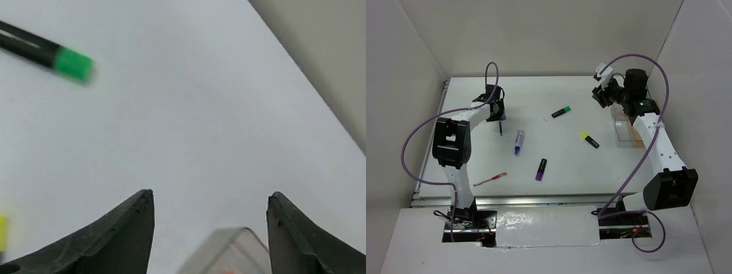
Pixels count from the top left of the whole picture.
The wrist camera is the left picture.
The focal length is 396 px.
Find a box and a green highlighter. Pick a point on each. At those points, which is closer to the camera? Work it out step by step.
Box: pixel (218, 258), depth ≈ 43.5 cm
Green highlighter: pixel (36, 47), depth ≈ 37.8 cm
Compare the depths: 37.8 < 43.5
Closer: green highlighter
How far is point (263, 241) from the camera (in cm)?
47.1
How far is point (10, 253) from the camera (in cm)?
34.9
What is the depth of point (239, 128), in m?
0.49
